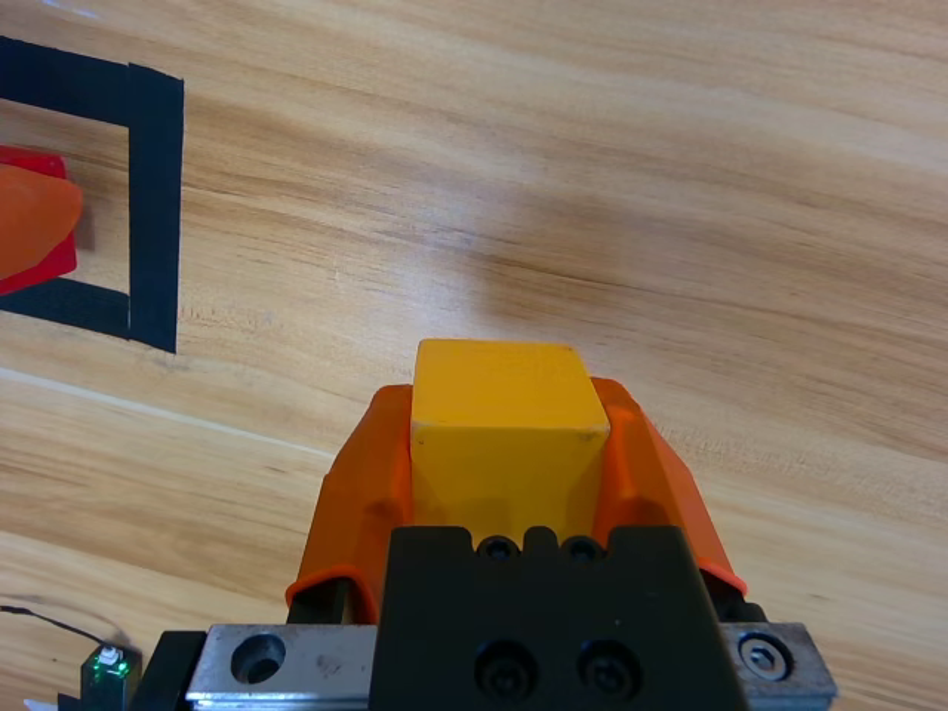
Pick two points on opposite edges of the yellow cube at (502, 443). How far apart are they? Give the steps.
True size ≈ 3.8 cm
Opposite edges: (412, 439), (601, 448)
Size in pixels = √((601 - 412)² + (448 - 439)²) = 189 px
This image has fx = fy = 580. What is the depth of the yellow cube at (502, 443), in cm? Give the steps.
Distance = focal length × true size / size in pixels = 580 × 3.8 / 189 = 11.7 cm
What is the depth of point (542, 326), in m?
0.21
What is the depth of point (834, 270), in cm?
19.3
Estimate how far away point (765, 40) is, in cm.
17.0
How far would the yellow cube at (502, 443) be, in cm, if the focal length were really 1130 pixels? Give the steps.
Distance = focal length × true size / size in pixels = 1130 × 3.8 / 189 = 22.7 cm
